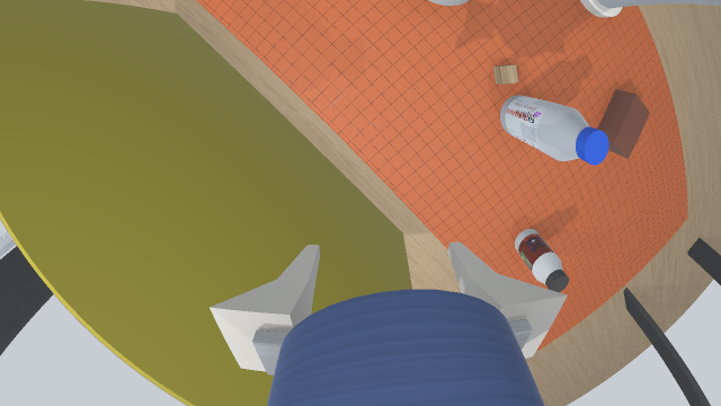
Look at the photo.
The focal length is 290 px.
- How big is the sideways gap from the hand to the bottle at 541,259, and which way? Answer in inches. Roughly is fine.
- About 9 in to the right, I think.
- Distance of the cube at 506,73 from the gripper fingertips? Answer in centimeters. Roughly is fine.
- About 26 cm straight-line.
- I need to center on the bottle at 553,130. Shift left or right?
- Right, I think.
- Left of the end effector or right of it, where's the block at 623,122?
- Confirmed: right.
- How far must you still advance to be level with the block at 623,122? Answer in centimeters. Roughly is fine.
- About 17 cm, forward only.
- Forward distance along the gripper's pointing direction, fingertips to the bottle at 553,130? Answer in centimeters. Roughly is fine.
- About 10 cm.
